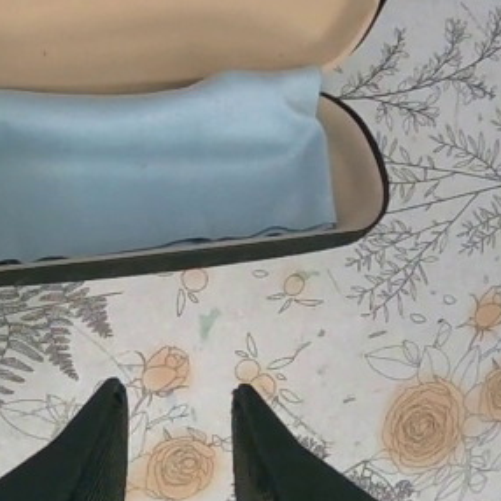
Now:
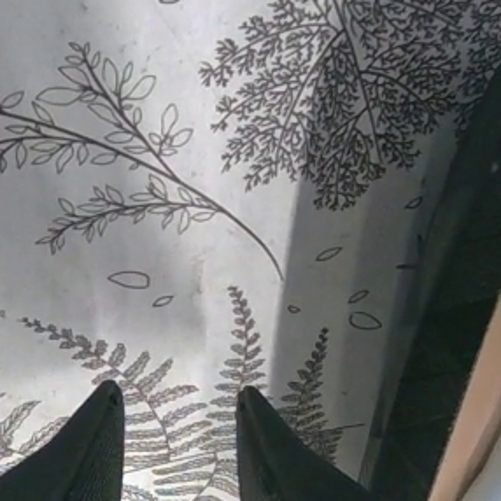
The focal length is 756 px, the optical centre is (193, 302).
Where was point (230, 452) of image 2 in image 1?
[16, 316]
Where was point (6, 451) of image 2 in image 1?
out of view
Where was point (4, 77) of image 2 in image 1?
out of view
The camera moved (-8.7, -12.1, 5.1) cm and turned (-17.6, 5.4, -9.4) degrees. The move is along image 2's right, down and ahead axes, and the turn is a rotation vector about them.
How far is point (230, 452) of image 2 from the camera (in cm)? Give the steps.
Same point in image 1: (16, 316)
Lens distortion: small
With the camera's turn undone = (16, 316) rotated by (17.6, -5.4, 9.4) degrees = (-52, 37)
Shift in y = 37 - 452 = -415 px
Pixels from centre = 37 - 302 = -265 px
Depth = (focal length * move down - pixels from centre * move ahead) / shift = (756 * (-12.1) - (-265) * 5.1) / (-415) = (-9147.6 - (-1351.5)) / (-415) = -7796.1 / (-415) = 18.8 cm
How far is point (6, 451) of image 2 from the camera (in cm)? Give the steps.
Same point in image 1: out of view, so can't triangulate
Depth: about 16.5 cm
